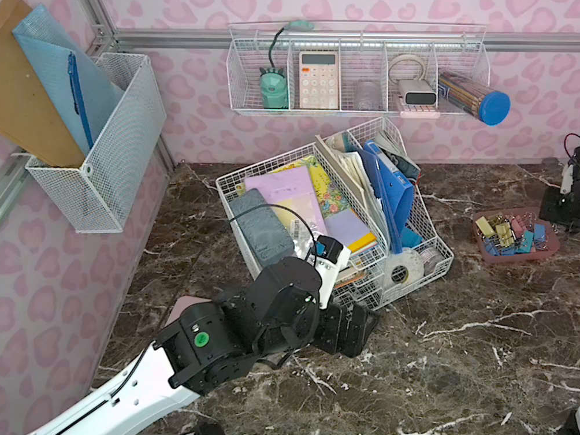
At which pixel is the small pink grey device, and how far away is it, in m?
(417, 98), 0.908 m
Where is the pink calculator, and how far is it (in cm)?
(318, 71), 96.3 cm
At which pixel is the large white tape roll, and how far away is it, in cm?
(413, 264), 94.9 cm
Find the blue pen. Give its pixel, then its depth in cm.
(80, 106), 68.9 cm
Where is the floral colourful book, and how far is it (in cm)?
(329, 198), 88.1 cm
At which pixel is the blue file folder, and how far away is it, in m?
(393, 191), 0.895 m
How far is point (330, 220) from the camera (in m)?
0.849
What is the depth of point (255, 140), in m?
1.204
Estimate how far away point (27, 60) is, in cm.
69.8
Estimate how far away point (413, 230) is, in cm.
107.2
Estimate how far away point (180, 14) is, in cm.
93.7
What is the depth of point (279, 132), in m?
1.183
